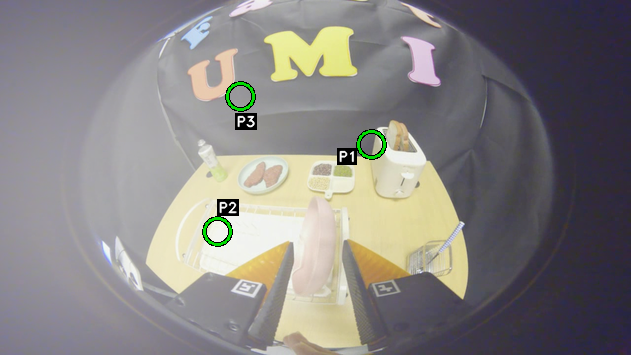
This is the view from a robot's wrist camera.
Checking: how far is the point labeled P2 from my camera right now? About 38.3 cm
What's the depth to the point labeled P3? About 54.6 cm
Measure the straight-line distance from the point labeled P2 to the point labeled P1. About 73.8 cm
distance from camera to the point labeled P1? About 69.9 cm
